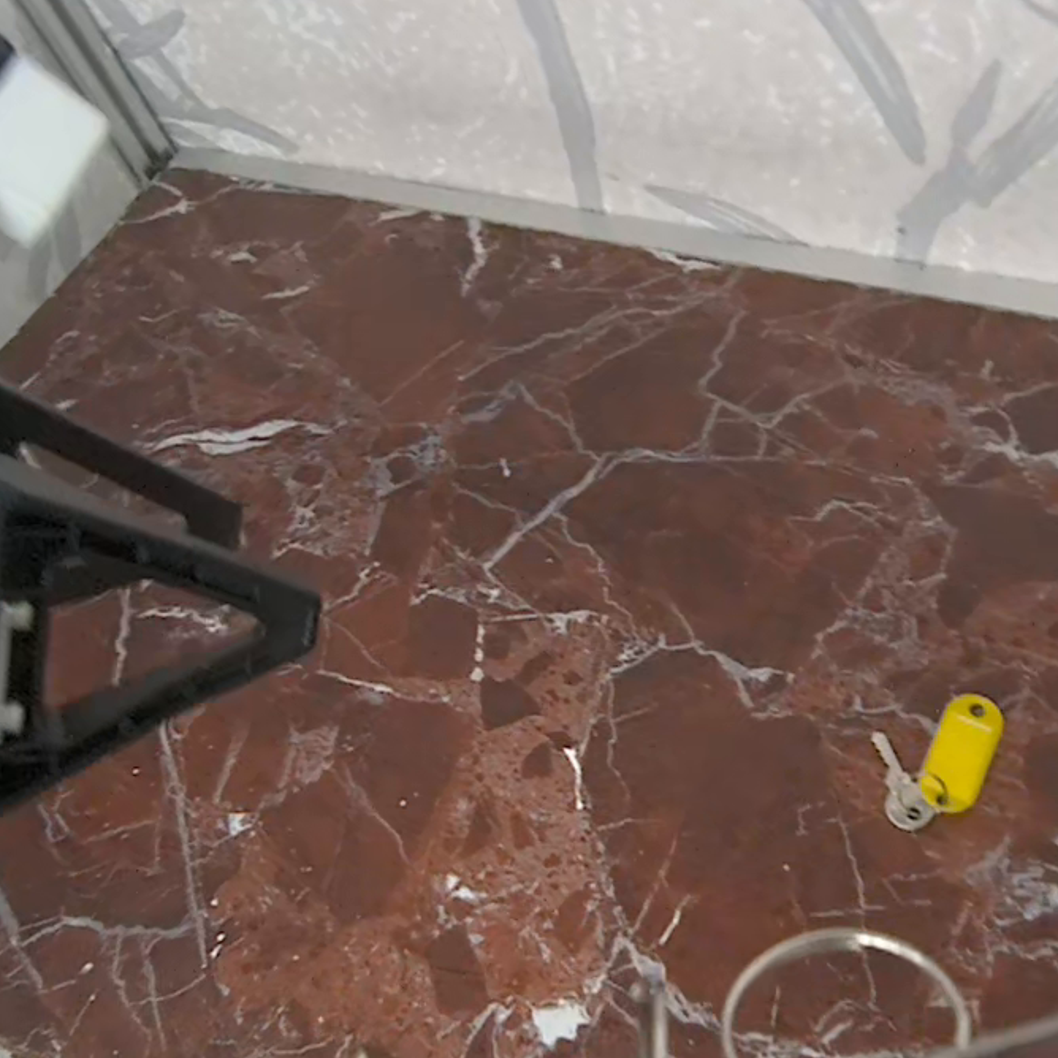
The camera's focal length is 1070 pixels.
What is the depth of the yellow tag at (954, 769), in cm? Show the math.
Physical size: about 4.7 cm
Edges: (938, 809), (984, 698)
Apparent size = sqrt((984 - 938)^2 + (809 - 698)^2) = 120 px
Depth = focal length * physical size / apparent size = 1070 * 4.7 / 120 = 41.9 cm
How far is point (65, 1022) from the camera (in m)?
0.442
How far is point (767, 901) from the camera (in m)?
0.404
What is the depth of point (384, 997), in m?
0.418
